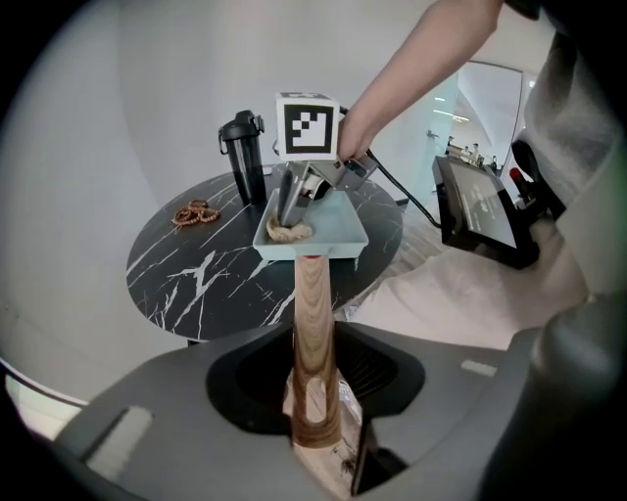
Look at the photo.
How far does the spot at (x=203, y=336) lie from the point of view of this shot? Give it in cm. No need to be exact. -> 13 centimeters.
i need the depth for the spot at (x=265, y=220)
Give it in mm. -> 243 millimeters.
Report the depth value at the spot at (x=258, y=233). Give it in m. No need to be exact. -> 0.21 meters.
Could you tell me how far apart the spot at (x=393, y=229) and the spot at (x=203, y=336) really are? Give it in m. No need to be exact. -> 0.35 meters.
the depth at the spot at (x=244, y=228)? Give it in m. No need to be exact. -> 0.28 meters.
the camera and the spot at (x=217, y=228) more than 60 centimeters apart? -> No.
